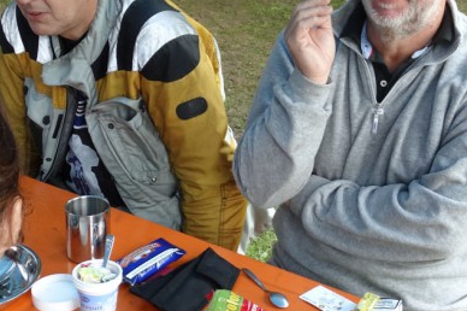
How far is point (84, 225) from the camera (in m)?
1.877
